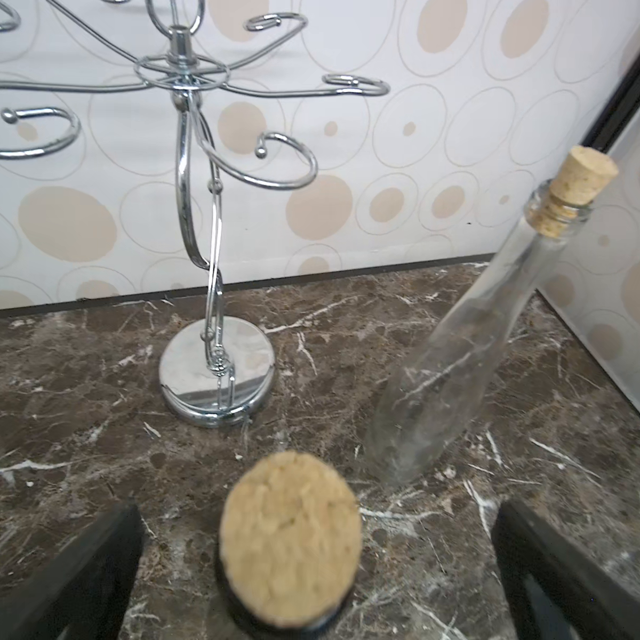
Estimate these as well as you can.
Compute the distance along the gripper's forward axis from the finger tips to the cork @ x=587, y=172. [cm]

10.8 centimeters

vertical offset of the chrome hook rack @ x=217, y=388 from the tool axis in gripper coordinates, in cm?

down 17.3 centimeters

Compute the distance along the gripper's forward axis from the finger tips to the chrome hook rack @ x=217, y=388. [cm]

28.2 centimeters

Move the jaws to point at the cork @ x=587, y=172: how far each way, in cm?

right 12.2 centimeters; up 7.0 centimeters

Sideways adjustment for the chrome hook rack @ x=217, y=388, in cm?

left 11.5 centimeters

